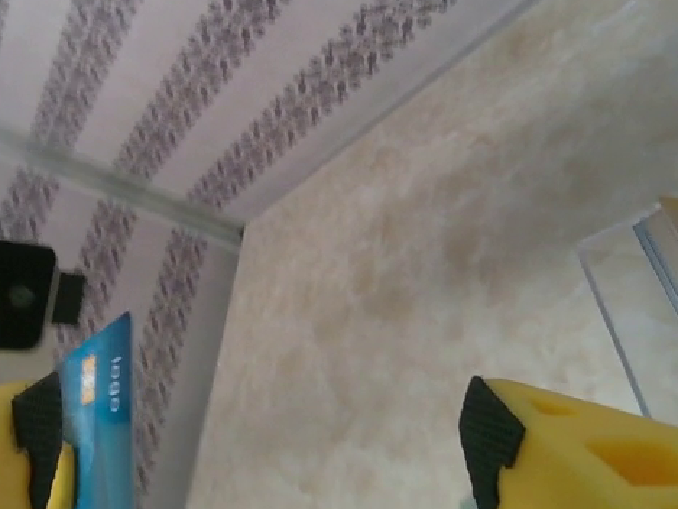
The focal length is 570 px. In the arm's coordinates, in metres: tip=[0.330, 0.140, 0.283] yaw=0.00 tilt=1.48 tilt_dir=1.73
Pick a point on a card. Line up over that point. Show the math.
Card: at (97, 433)
Going straight down, the gripper lands: right of the image
Error right in the image ≈ -0.047 m
Error up in the image ≈ 0.016 m
Image right, in the arm's axes = (cos(yaw), sin(yaw)) = (cos(0.00), sin(0.00)) = (1.000, 0.000)
Image up, in the arm's axes = (-sin(yaw), cos(yaw)) = (0.000, 1.000)
Move = error right × image right + error up × image up = -0.047 × (1.000, 0.000) + 0.016 × (0.000, 1.000) = (-0.047, 0.016) m
Target = tip + move = (0.330, 0.140) + (-0.047, 0.016) = (0.283, 0.156) m
Length of the move = √((-0.047)² + 0.016²) = 0.050 m
Lined up to begin with (within 0.02 m)? 0.050 ≥ 0.02, so no
